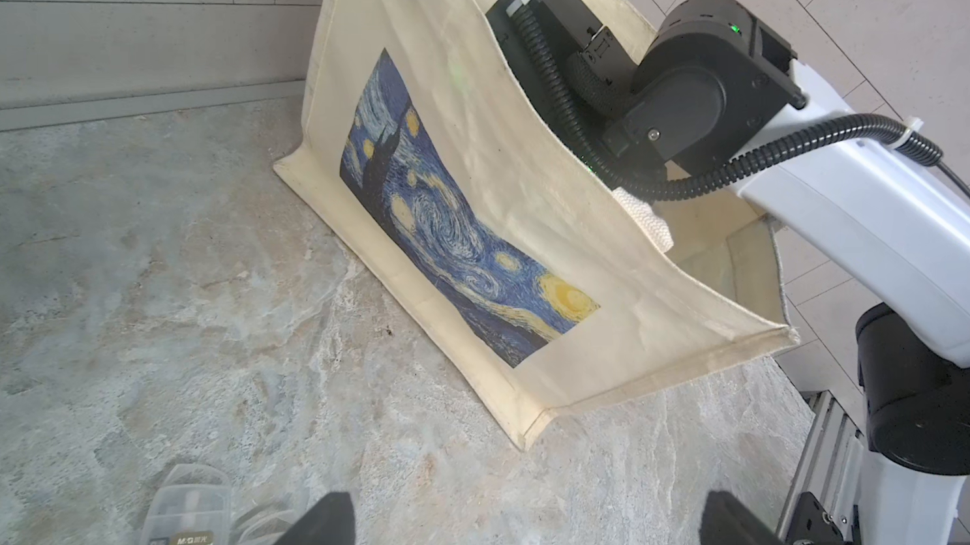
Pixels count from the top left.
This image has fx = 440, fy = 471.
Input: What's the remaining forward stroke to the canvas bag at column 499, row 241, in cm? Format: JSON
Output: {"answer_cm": 19.6}
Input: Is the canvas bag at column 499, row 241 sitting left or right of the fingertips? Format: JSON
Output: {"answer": "left"}
